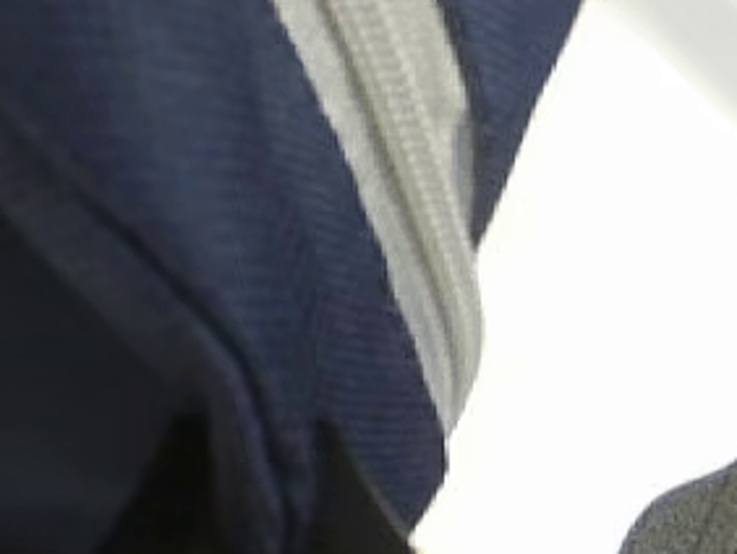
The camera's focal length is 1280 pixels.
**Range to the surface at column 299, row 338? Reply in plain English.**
The surface at column 299, row 338 is at a depth of 11.4 cm.

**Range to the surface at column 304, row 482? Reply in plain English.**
The surface at column 304, row 482 is at a depth of 10.4 cm.

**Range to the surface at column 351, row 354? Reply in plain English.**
The surface at column 351, row 354 is at a depth of 12.2 cm.

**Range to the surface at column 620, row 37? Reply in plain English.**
The surface at column 620, row 37 is at a depth of 45.1 cm.

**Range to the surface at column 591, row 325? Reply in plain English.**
The surface at column 591, row 325 is at a depth of 40.2 cm.

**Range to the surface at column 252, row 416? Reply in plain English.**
The surface at column 252, row 416 is at a depth of 10.7 cm.

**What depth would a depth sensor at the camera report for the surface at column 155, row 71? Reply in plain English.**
Relative to the camera, the surface at column 155, row 71 sits at a depth of 10.3 cm.

